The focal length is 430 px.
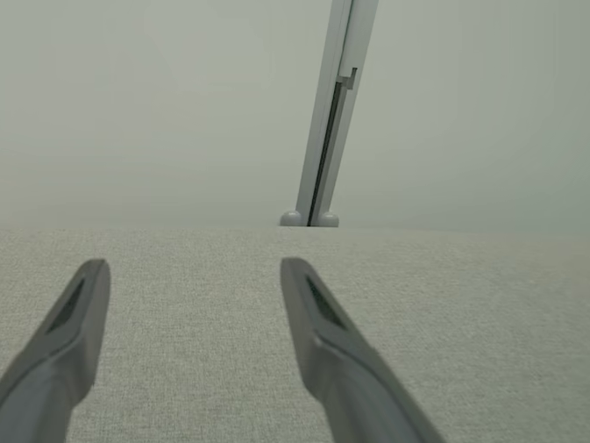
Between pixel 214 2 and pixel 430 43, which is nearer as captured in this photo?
pixel 214 2

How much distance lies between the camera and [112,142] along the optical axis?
719 millimetres

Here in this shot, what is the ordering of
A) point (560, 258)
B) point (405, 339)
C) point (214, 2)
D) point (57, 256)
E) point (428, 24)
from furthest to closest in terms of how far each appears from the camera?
point (428, 24)
point (214, 2)
point (560, 258)
point (57, 256)
point (405, 339)

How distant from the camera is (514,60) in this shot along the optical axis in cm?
82.4

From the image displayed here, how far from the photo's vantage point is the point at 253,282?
376 millimetres

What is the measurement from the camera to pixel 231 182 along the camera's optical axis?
806 millimetres

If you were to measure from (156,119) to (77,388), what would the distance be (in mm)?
709

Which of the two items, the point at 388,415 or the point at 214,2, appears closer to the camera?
the point at 388,415

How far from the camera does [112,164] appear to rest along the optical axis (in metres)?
0.74

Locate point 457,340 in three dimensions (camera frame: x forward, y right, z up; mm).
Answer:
(346, 119, -90)

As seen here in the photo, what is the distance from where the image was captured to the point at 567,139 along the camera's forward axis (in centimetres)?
92.2

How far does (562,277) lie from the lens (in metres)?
0.48

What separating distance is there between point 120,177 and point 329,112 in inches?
15.48

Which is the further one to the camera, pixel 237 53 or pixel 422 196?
pixel 422 196

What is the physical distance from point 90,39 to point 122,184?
0.25m

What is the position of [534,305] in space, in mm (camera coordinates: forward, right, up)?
(412, 204, -74)

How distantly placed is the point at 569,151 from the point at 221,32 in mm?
703

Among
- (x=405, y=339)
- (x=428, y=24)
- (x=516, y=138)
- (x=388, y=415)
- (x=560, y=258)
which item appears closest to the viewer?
(x=388, y=415)

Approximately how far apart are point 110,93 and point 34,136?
0.16 m

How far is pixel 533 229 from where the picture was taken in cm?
100.1

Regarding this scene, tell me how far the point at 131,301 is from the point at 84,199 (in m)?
0.51

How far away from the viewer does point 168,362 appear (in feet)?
0.90

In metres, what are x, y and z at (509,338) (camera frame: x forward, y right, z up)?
(0.360, 0.162, -0.090)
